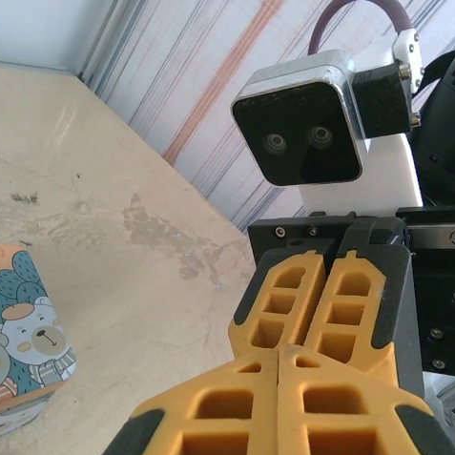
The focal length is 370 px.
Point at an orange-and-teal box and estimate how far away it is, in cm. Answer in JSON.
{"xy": [23, 358], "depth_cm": 25.5}
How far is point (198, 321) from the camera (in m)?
0.489
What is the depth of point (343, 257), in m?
0.130
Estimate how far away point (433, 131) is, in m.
0.192
